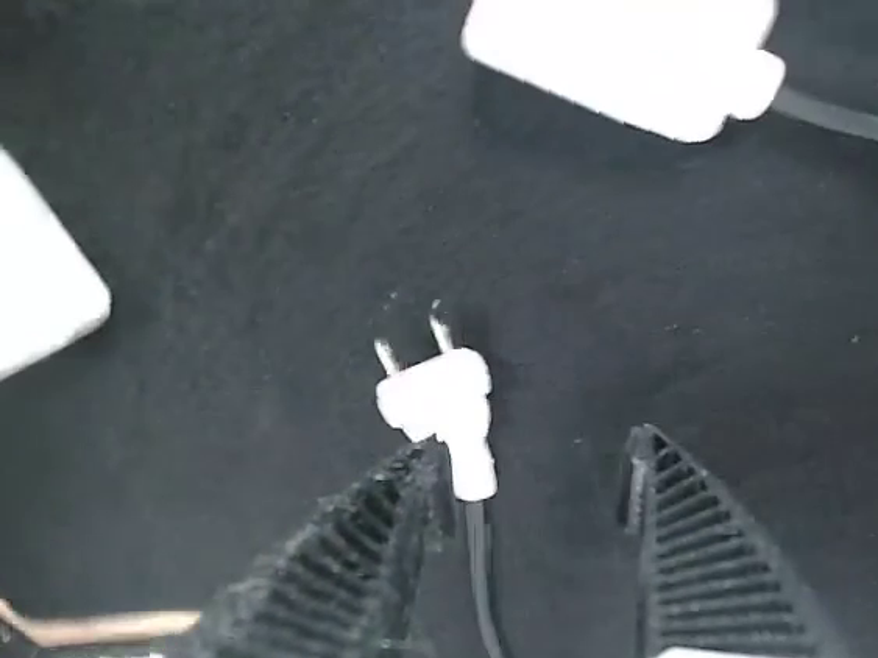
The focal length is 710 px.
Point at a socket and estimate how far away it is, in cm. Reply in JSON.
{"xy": [624, 53], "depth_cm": 12.5}
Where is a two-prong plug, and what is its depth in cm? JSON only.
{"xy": [439, 398], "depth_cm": 15.7}
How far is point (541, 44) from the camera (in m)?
0.12
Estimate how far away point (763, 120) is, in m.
0.15
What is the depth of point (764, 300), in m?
0.16
